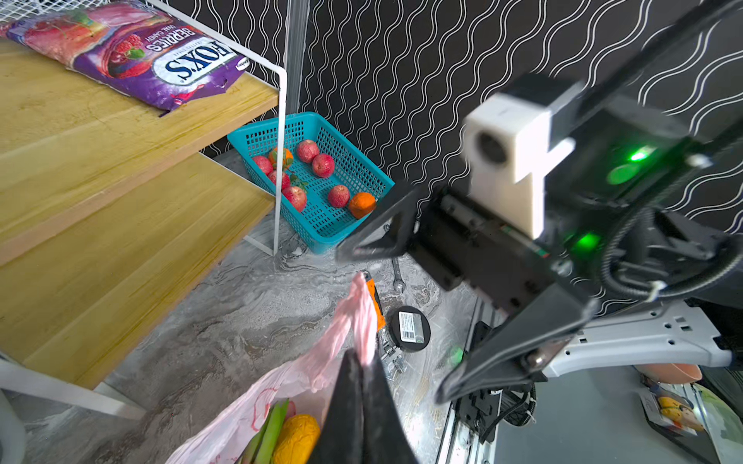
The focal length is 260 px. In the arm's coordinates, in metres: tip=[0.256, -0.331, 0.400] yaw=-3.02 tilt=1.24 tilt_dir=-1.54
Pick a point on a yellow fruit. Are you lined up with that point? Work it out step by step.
Yellow fruit: pixel (300, 430)
Spot straight below the gripper: (296, 443)
Gap right in the image ≈ 0.002 m
Gap up in the image ≈ 0.009 m
Image right, in the arm's axes = (cos(yaw), sin(yaw)) = (cos(-3.02), sin(-3.02)) = (-0.993, -0.121)
Image up, in the arm's axes = (-sin(yaw), cos(yaw)) = (0.121, -0.993)
Move = gap right × image right + gap up × image up = 0.002 × (-0.993, -0.121) + 0.009 × (0.121, -0.993) = (-0.001, -0.009) m
New position = tip + move = (0.256, -0.331) + (-0.001, -0.009) = (0.255, -0.340) m
Length of the move = √((-0.001)² + (-0.009)²) = 0.009 m
Lined up (within 0.02 m)? 0.009 < 0.02, so yes
